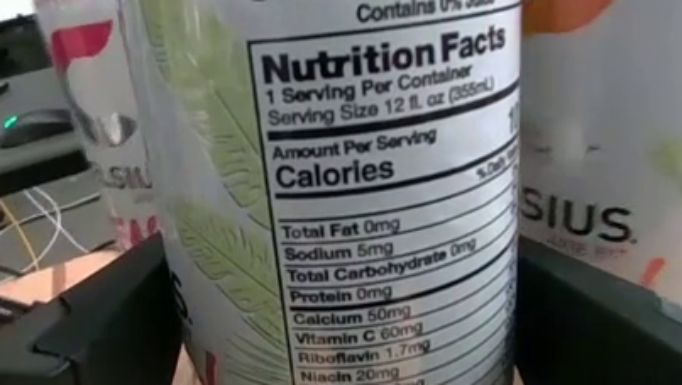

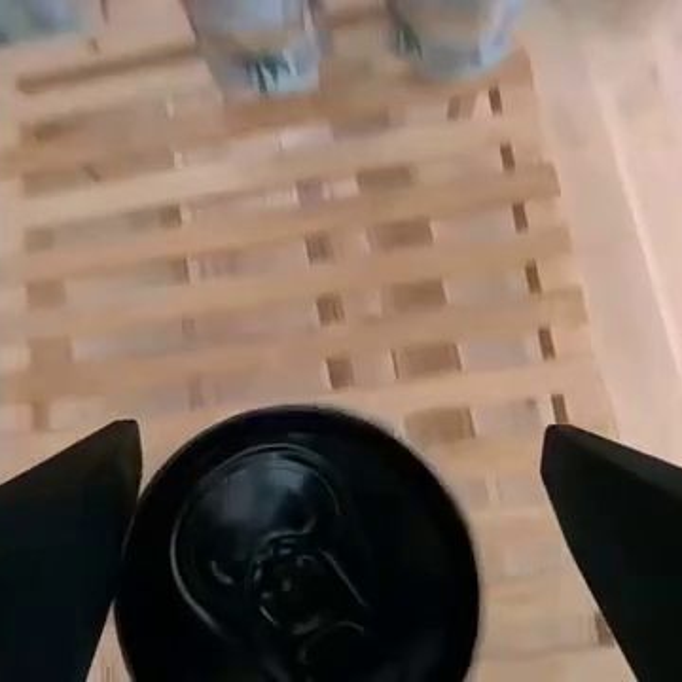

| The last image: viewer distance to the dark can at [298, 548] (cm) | 9.5 |
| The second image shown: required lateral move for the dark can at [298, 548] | left |
